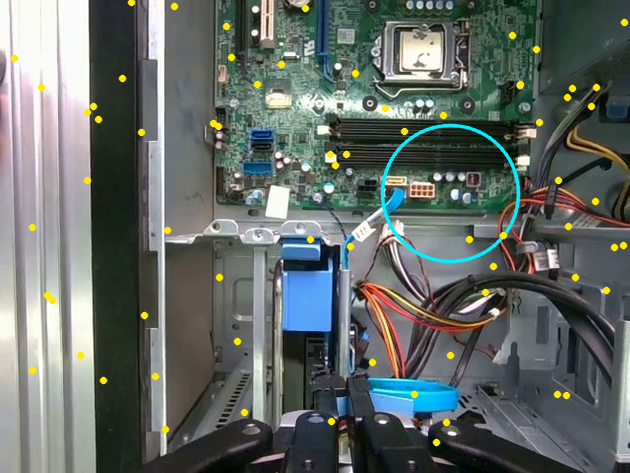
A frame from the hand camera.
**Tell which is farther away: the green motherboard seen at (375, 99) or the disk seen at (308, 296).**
The green motherboard.

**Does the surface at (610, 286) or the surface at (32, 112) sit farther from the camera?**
The surface at (32, 112).

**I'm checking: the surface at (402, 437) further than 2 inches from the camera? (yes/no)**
Yes

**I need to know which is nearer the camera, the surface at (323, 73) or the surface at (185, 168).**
Pretty sure it's the surface at (185, 168).

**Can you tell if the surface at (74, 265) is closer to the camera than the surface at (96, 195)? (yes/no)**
No

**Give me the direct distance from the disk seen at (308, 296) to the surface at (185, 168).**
About 5.5 inches.

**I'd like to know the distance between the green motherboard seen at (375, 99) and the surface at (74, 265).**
11.4 inches or so.

